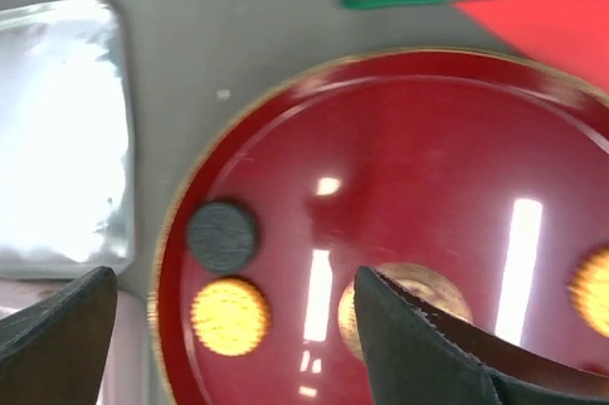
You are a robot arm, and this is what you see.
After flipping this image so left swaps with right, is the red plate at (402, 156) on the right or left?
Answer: left
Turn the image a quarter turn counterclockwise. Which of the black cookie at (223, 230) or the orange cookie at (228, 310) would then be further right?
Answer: the orange cookie
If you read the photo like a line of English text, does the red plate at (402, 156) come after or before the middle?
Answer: after
